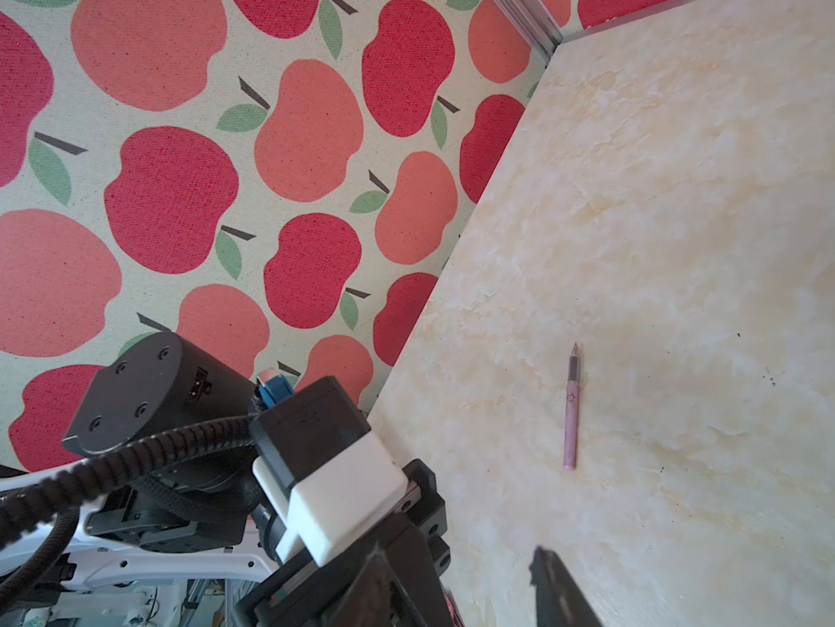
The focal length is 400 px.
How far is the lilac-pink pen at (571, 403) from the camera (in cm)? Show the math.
Real size ≈ 12.3 cm
Edge pixels: (569, 469), (574, 344)
Apparent size = √((574 - 569)² + (469 - 344)²) = 125 px
Distance = focal length · real size / apparent size = 400 · 12.3 / 125 = 39.4 cm
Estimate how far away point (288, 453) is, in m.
0.122
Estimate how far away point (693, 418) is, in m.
0.327
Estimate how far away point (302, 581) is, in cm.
16.8
